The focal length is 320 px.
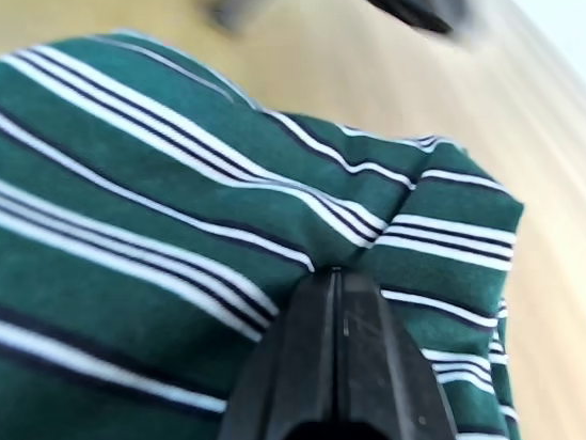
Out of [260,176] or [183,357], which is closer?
[183,357]

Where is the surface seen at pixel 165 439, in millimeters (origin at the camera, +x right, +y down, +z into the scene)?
(-31, 54, 77)

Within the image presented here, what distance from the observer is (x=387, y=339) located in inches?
2.40

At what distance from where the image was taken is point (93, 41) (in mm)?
119

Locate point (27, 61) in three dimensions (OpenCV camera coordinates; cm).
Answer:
(-8.2, -4.9, 10.8)

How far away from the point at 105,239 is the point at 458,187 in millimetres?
117

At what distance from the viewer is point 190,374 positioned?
0.084m

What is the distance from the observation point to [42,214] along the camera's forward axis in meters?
0.092

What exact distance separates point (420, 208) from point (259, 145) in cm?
6.1

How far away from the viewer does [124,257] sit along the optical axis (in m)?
0.092

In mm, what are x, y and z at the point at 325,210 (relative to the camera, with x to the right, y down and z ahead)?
(11, -3, 106)

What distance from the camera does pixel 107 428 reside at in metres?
0.074

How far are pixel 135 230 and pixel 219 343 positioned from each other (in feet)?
0.137

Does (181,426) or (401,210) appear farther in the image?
(401,210)

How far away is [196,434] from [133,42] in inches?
5.06

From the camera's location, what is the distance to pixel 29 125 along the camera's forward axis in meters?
0.102

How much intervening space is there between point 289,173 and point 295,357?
0.072 metres

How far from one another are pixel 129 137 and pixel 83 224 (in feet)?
0.106

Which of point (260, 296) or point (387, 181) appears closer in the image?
point (260, 296)

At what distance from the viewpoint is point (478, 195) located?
0.380ft

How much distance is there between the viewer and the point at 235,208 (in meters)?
0.102
